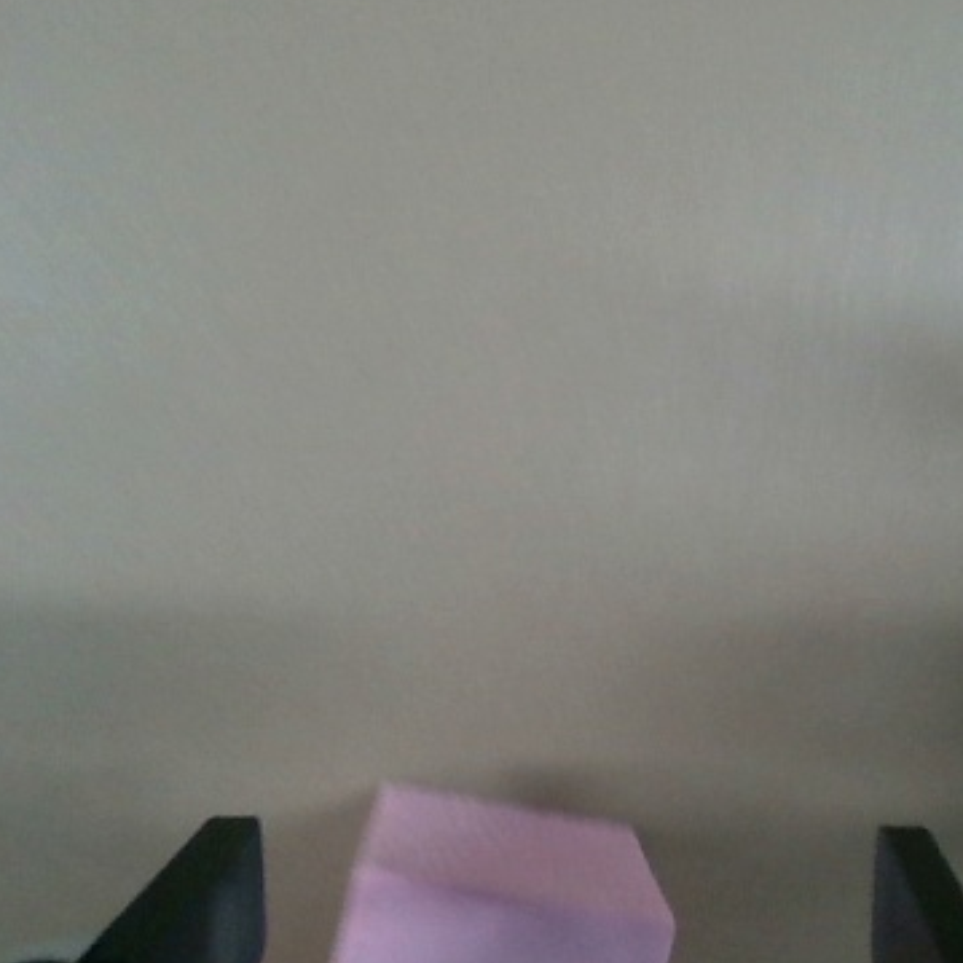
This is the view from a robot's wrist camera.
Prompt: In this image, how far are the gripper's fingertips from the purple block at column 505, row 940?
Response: About 0.038 m.

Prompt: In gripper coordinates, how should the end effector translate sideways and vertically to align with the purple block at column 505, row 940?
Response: 0.014 m left and 0.024 m down.

